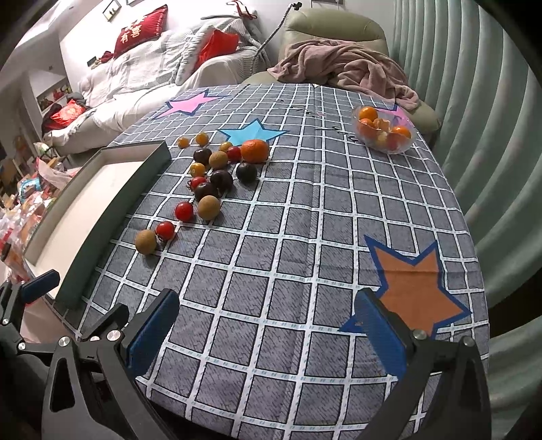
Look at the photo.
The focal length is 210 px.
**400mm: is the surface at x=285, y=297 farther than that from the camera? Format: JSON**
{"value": false}

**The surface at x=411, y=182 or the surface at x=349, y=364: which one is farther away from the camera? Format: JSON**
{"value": "surface at x=411, y=182"}

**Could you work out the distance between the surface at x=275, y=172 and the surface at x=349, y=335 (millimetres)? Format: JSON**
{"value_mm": 211}

